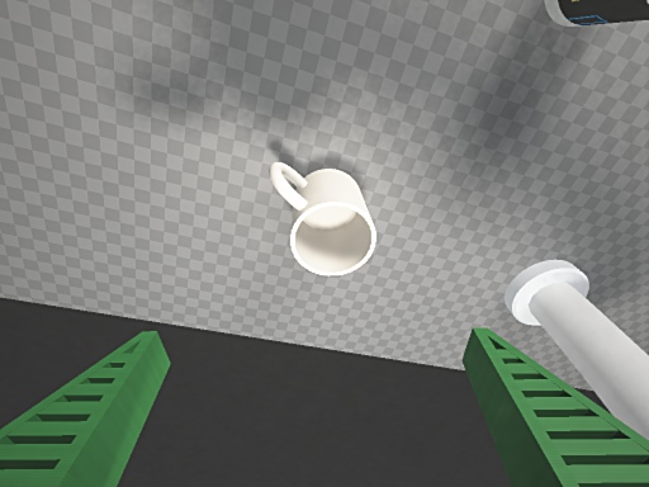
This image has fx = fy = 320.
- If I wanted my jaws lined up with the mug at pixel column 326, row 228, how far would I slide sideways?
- Right by 0.5 centimetres.
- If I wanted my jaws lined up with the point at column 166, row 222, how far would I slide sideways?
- Left by 15.8 centimetres.
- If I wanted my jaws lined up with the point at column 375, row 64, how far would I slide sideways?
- Right by 4.5 centimetres.
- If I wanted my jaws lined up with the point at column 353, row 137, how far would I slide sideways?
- Right by 2.9 centimetres.
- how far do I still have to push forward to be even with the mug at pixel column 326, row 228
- About 21.5 centimetres.
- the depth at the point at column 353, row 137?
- About 28.9 centimetres.
